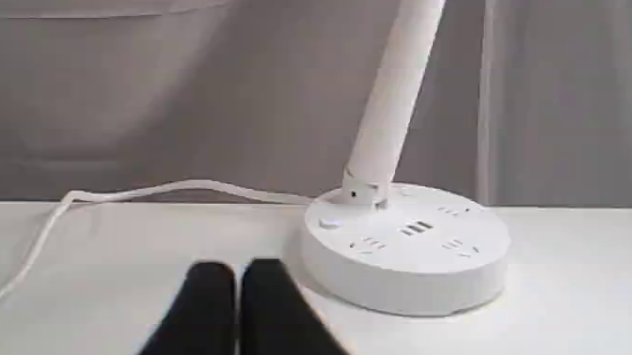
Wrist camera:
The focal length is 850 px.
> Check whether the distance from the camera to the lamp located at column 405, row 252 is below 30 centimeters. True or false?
False
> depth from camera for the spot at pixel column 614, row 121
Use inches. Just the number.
57.3
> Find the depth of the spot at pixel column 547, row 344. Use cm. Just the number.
54.6
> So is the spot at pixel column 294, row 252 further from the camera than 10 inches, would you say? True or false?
True
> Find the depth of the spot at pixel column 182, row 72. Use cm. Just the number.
139.3
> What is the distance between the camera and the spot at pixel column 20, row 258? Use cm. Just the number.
59.7
